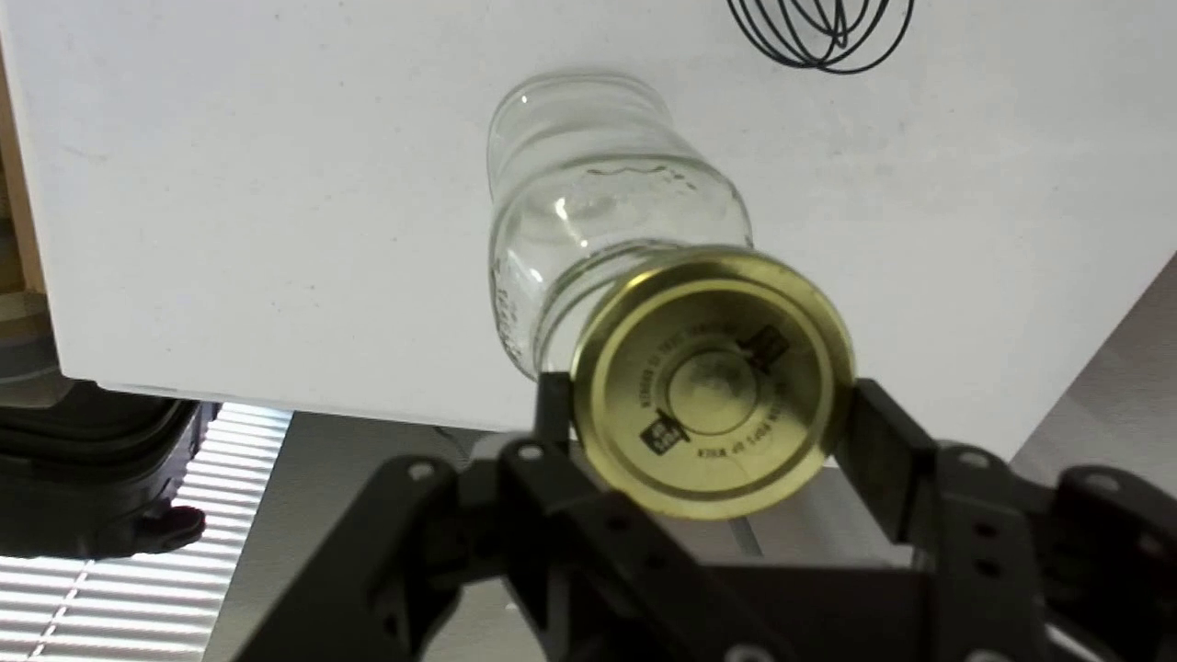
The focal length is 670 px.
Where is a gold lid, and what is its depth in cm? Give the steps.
Position in the image: (713, 364)
Opposite edges: (577, 347), (844, 418)
Size in the image = √((844 − 577)² + (418 − 347)²) = 276 px
Physical size ≈ 6.4 cm
Distance from the camera = focal length × physical size / size in the image = 670 × 6.4 / 276 = 15.5 cm
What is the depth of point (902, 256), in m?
0.379
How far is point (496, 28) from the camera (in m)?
0.288
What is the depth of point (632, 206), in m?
0.188
